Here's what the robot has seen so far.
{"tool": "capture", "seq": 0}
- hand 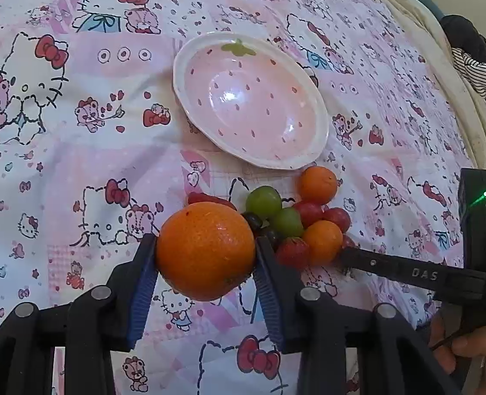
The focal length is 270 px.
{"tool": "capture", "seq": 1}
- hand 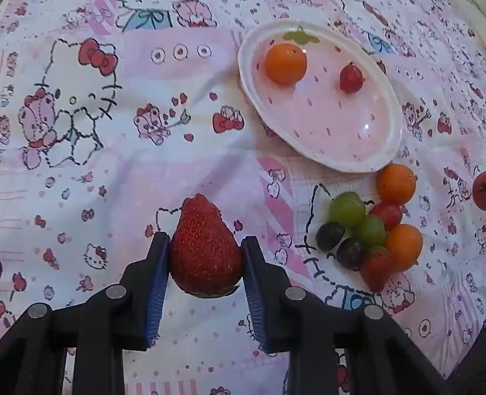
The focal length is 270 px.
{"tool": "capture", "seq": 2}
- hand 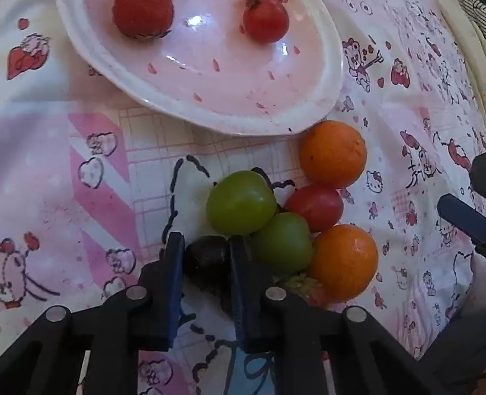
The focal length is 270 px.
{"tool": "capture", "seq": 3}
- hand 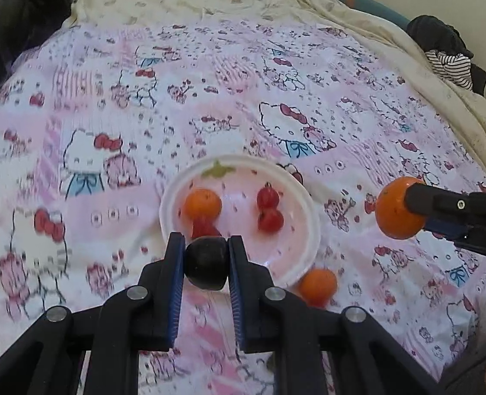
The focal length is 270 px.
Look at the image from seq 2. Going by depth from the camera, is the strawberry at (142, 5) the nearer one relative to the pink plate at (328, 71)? Yes
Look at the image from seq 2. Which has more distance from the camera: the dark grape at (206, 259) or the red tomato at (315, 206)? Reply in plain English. The red tomato is further.
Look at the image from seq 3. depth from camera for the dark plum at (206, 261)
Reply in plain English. 109 millimeters or so.
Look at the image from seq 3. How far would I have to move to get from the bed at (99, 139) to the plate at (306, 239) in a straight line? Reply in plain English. I get 323 millimeters.
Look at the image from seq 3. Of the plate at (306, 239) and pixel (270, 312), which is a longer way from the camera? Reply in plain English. The plate at (306, 239), it's more distant.
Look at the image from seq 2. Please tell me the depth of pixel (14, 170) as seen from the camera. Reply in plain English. 82 millimeters.
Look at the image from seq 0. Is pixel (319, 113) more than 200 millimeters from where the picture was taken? Yes
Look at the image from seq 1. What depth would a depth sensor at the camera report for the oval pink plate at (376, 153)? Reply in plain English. Estimated at 249 millimeters.
